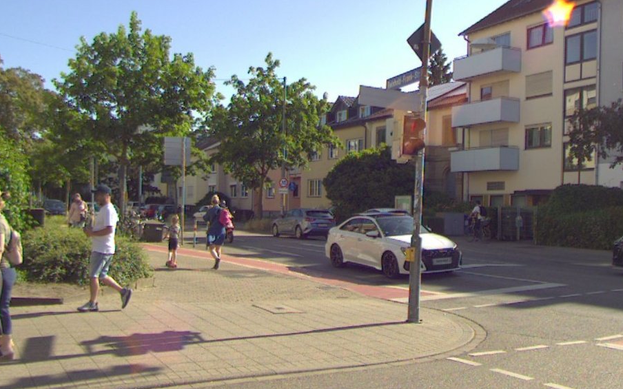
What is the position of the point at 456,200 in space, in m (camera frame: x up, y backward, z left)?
(-0.30, -39.48, -8.49)

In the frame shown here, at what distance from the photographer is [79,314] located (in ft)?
28.6

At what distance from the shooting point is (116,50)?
32.3 meters

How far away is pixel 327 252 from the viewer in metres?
18.7

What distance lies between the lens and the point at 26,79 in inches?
2641

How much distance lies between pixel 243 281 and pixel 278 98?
30.9 meters

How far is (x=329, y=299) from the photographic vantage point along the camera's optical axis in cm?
1120

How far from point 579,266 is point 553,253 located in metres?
5.38

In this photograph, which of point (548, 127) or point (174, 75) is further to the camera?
point (548, 127)

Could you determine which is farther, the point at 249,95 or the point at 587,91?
the point at 249,95

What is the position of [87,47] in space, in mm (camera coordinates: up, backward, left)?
(6433, -31295, 10177)

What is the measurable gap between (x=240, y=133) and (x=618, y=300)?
97.7ft

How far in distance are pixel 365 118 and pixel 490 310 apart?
42.7 metres

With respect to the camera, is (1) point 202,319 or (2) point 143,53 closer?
(1) point 202,319

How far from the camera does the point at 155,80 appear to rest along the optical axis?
34292 mm

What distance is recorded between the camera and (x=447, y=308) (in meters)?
10.5

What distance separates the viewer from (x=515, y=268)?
1603 centimetres

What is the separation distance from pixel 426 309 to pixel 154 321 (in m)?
4.31

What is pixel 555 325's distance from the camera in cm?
906

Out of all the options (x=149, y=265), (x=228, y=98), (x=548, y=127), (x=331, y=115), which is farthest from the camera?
(x=331, y=115)

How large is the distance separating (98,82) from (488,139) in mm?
22952

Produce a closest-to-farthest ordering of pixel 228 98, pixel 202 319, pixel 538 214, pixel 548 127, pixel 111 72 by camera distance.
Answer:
pixel 202 319, pixel 538 214, pixel 111 72, pixel 548 127, pixel 228 98

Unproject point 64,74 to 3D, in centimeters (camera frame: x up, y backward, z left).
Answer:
(496, -2953, 1063)
